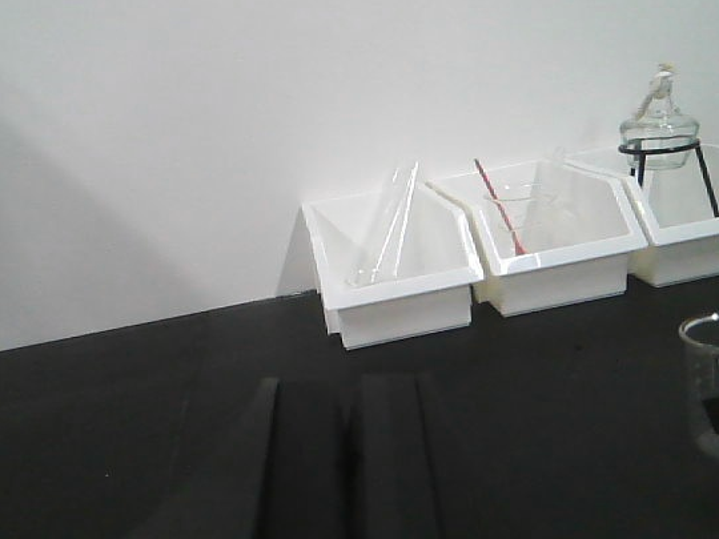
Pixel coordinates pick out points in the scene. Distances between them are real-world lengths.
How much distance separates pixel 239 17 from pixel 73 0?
180 mm

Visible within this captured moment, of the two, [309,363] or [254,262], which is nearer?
[309,363]

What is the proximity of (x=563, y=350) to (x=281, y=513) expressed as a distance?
53.8 centimetres

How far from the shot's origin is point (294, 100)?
783 mm

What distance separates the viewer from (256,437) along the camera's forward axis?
0.314 feet

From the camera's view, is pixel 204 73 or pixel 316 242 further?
pixel 204 73

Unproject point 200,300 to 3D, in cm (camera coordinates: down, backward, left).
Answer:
(3.9, -83.5, 20.3)

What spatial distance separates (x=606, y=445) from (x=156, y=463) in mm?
333

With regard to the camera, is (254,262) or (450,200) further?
(254,262)

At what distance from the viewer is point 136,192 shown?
0.787 m

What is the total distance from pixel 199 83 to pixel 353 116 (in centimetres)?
18.6

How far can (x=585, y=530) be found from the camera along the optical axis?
0.382 m

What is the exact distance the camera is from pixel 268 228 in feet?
2.697

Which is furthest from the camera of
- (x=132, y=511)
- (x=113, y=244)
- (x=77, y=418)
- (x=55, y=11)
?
(x=113, y=244)

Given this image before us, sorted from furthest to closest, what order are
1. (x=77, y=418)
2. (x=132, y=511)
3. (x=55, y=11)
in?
(x=55, y=11)
(x=77, y=418)
(x=132, y=511)

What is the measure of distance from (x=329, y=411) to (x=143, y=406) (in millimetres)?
558

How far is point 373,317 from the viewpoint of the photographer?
0.643m

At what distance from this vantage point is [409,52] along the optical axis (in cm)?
78.7

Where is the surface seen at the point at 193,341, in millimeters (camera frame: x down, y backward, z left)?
(81, -741, 187)

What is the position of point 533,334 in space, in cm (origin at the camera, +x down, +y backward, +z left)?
(6.1, -62.3, -16.3)

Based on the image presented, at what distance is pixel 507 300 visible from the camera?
0.662 m

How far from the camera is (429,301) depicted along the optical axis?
645 mm

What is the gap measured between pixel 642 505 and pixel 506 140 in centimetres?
53.6
